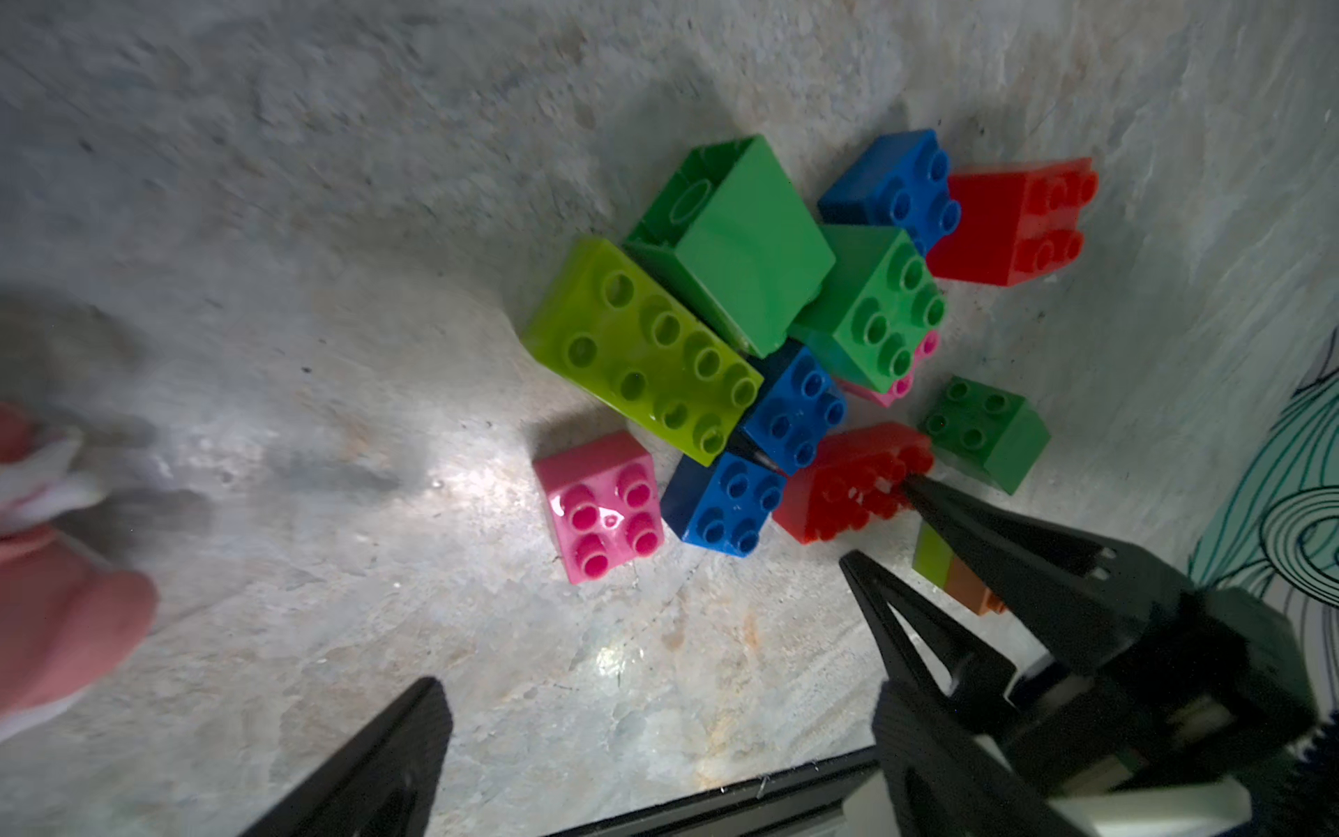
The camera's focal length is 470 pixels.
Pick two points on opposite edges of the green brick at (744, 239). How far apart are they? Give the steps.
Real size ≈ 4.8 cm
Edge pixels: (673, 176), (811, 299)
Apparent size = √((811 - 673)² + (299 - 176)²) = 185 px
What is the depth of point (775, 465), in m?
0.161
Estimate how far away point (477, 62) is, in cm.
10.1
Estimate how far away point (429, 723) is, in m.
0.085
